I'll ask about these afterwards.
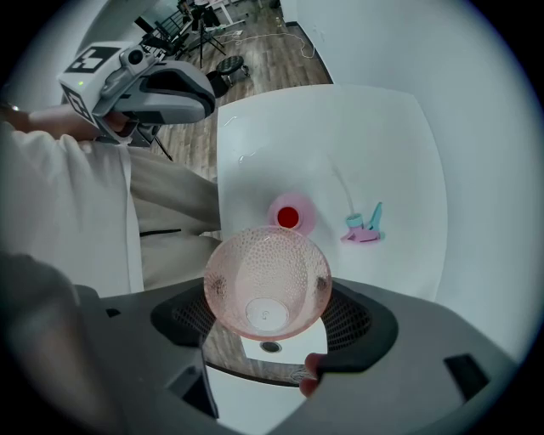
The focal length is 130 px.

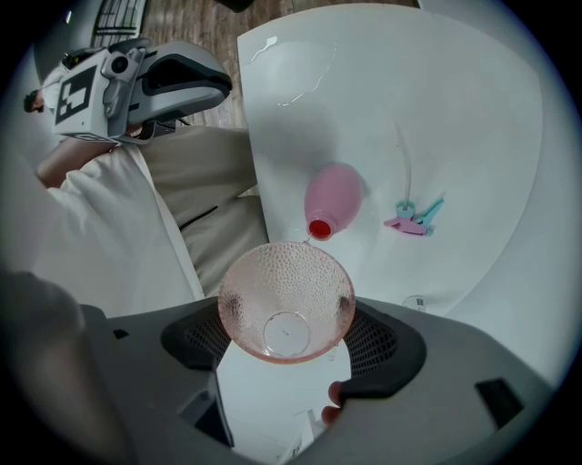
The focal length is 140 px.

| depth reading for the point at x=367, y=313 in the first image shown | 3.9 centimeters. |
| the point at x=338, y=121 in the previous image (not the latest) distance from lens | 23.2 centimeters. |
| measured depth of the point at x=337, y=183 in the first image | 24.1 centimeters. |
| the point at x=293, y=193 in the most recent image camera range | 27.5 centimeters. |
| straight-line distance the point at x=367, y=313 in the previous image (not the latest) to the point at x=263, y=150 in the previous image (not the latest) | 30.3 centimeters. |
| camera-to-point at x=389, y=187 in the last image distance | 19.3 centimeters. |
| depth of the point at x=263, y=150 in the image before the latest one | 27.1 centimeters. |
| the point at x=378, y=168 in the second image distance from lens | 18.6 centimeters. |
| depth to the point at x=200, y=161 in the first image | 121.6 centimeters. |
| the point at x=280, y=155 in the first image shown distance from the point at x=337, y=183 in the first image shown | 13.2 centimeters. |
